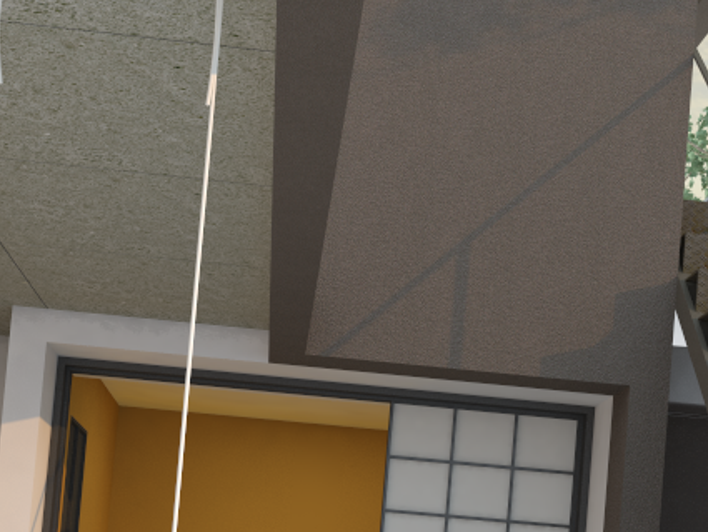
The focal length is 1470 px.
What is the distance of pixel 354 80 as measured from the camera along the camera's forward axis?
6618 mm

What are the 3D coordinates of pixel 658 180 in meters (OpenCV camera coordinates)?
(1.34, -0.36, 6.61)

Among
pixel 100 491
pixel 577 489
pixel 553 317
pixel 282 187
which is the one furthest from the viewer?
pixel 100 491

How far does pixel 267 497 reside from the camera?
9.62 metres

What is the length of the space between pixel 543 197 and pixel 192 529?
160 inches

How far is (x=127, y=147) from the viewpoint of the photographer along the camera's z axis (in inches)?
167

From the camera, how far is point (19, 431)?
649 centimetres

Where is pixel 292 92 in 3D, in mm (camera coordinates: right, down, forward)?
(-130, -359, 3259)

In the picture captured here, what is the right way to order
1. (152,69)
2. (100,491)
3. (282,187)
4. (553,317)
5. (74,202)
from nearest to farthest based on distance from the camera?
(152,69)
(282,187)
(74,202)
(553,317)
(100,491)

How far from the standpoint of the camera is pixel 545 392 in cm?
677

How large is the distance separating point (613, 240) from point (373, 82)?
1.24 m

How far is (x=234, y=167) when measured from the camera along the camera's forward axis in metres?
4.32

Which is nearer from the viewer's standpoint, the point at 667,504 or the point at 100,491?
the point at 667,504

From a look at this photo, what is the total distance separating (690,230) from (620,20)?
97cm

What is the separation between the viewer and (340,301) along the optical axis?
21.0ft

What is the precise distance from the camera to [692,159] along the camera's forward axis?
1370 cm

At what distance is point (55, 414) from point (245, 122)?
3316mm

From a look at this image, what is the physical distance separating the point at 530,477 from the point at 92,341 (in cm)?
217

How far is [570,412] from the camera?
7.06 m

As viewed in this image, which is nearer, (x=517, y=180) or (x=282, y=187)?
(x=282, y=187)

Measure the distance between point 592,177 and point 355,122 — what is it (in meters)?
1.06

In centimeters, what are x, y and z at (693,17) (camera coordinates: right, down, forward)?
(150, -107, 678)

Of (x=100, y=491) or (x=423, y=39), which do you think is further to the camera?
(x=100, y=491)
